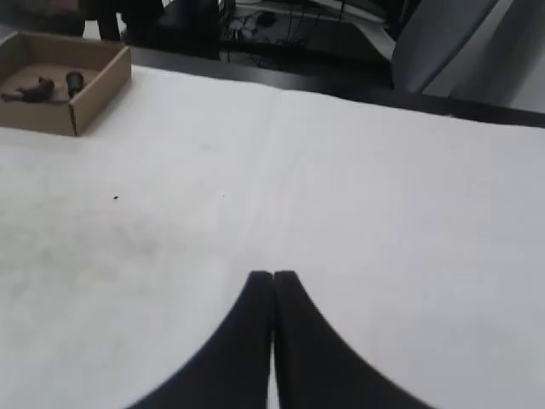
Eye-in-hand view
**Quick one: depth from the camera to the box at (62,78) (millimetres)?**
535 millimetres, roughly.

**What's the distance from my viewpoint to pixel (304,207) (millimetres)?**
Estimated at 399 millimetres.

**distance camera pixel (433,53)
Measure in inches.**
It's about 32.1 inches away.

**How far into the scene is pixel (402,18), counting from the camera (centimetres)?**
Around 122.8 centimetres.

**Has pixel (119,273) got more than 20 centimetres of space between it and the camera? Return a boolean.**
true

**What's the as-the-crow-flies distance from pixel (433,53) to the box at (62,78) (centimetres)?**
Around 65.0 centimetres, point to point.

